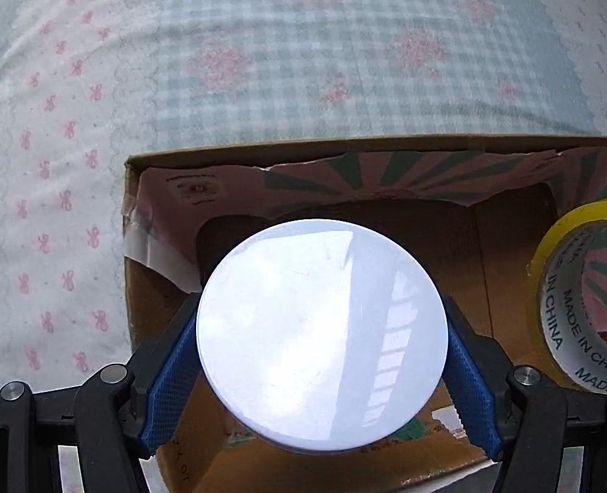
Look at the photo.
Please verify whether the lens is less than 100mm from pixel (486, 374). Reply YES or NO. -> YES
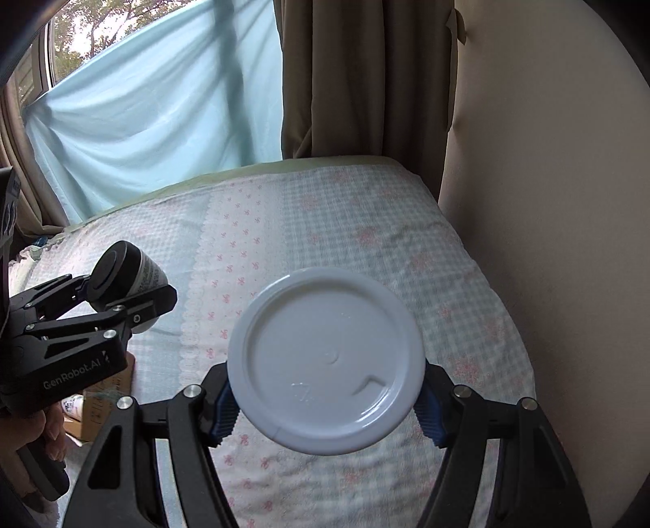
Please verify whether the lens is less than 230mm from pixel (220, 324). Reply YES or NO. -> NO
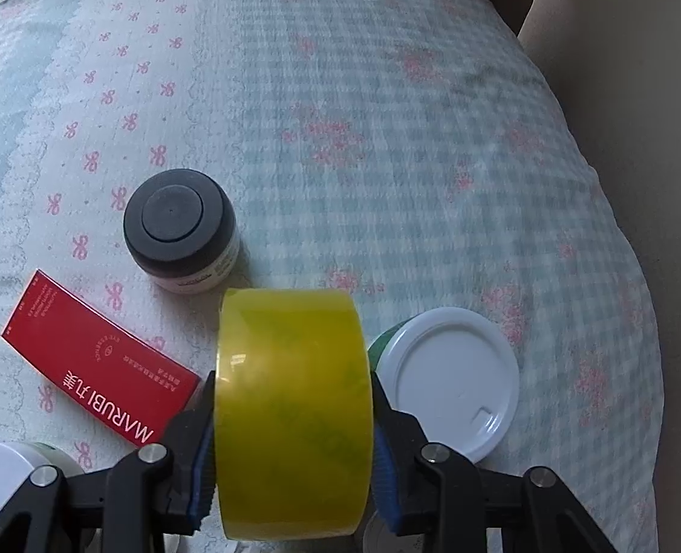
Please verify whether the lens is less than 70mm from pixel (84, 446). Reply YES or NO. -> NO
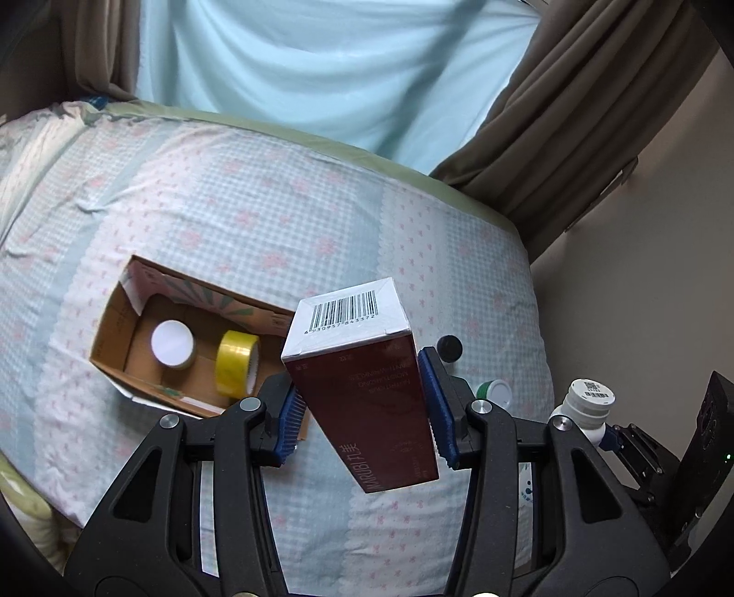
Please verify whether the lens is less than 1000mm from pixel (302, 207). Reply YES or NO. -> YES
